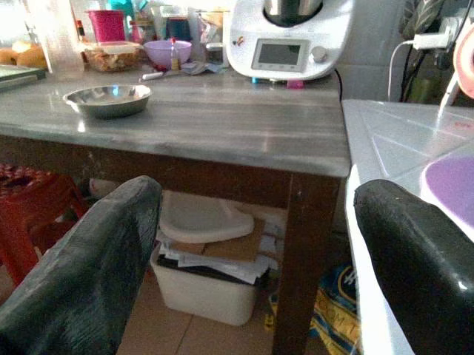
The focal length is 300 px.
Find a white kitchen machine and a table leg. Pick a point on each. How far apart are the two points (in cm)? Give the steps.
White kitchen machine: at (290, 40), depth ~ 68.6 cm
Table leg: at (313, 194), depth ~ 37.7 cm
Offset in the image plane ~ 33.2 cm
Depth offset = 68.6 - 37.7 = 30.9 cm
Distance = sqrt(offset in the image plane**2 + depth offset**2) = sqrt(33.2**2 + 30.9**2) = 45.4 cm
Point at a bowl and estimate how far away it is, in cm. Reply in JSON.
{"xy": [158, 49], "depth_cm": 82.9}
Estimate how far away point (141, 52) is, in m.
0.859
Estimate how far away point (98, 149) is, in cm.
42.8
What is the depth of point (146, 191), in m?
0.088
